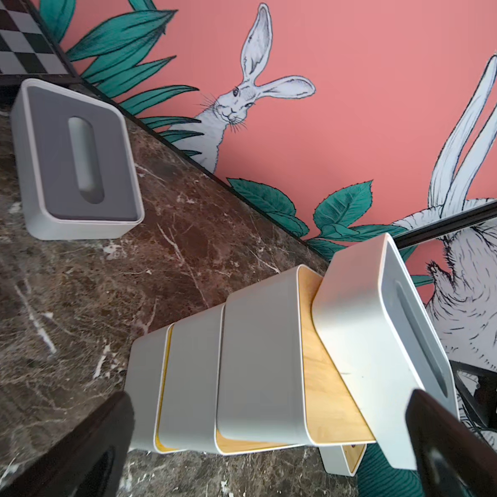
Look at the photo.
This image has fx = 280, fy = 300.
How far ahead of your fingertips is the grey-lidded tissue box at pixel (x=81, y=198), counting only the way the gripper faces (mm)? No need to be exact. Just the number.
277
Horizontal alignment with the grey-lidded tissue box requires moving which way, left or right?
left
